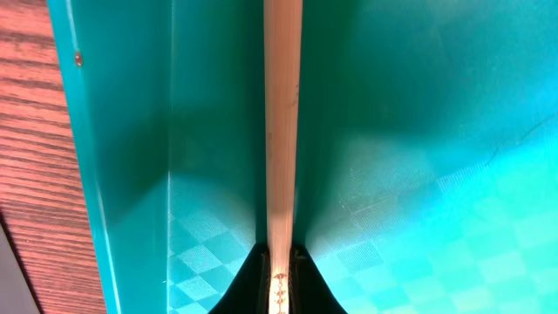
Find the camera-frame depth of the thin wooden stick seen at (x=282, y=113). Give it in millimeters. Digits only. 71
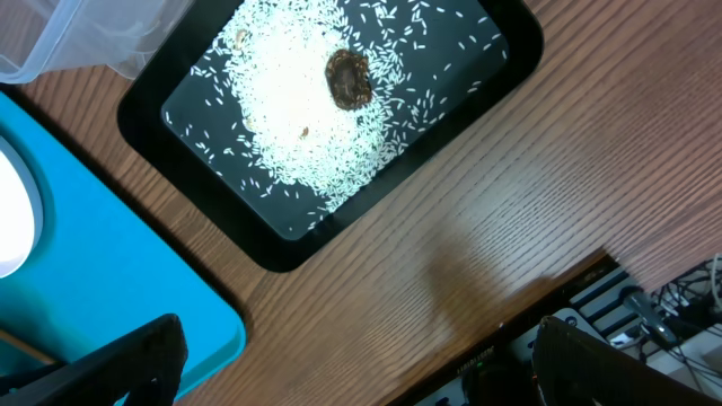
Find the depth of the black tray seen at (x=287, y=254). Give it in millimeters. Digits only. 334
